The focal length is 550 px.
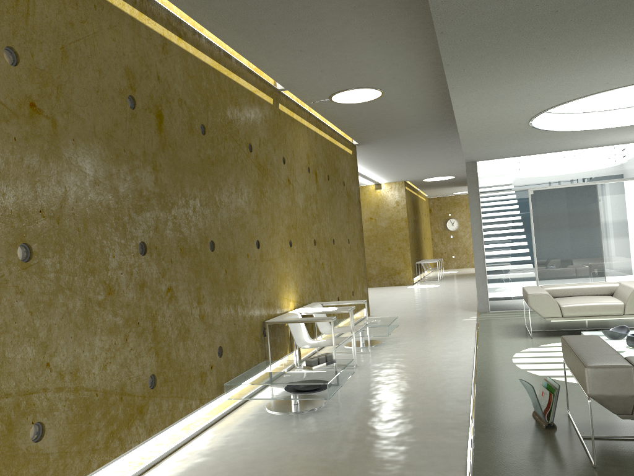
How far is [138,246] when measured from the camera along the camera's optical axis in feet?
12.3

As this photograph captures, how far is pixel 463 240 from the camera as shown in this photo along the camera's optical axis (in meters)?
24.5

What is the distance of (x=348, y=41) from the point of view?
5246 mm

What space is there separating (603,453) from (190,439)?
2807mm

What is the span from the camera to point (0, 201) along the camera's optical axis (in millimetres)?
2651

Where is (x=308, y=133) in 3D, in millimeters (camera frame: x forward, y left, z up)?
(7674, 125, 1458)

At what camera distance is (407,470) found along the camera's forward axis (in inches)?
128

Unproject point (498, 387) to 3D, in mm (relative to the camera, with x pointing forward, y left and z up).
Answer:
(4885, -1611, -1325)

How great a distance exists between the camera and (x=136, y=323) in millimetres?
3588

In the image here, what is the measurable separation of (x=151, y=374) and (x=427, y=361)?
11.3ft

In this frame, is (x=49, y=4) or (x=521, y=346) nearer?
(x=49, y=4)

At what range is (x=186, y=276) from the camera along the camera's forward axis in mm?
4230

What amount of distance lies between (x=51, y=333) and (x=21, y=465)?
64cm

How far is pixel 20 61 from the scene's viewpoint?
284 cm

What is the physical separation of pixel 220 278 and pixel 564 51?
3307 mm

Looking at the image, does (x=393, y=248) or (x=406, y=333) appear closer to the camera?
(x=406, y=333)

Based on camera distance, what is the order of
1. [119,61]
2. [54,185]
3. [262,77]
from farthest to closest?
[262,77] > [119,61] > [54,185]

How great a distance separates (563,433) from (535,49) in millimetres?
2738

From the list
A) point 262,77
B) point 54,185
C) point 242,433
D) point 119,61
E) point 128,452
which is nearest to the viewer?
point 54,185

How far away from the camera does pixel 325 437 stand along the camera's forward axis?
3.95 meters

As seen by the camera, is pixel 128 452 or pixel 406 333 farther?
pixel 406 333

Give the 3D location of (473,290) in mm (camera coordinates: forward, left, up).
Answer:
(13829, -3953, -1333)

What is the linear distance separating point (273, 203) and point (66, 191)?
3212 millimetres
